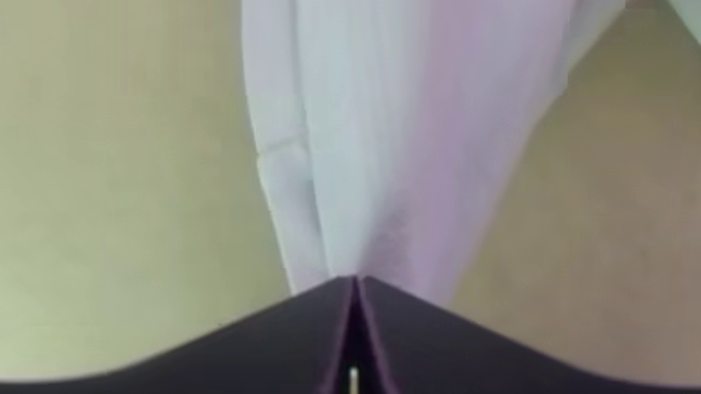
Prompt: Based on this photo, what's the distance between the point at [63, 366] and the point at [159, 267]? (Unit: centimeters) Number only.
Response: 5.1

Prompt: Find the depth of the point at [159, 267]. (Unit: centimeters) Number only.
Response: 18.3

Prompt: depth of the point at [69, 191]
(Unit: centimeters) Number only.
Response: 18.0

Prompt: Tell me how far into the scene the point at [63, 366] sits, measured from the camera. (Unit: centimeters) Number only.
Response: 18.6

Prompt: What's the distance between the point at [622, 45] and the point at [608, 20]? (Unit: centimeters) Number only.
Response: 1.0

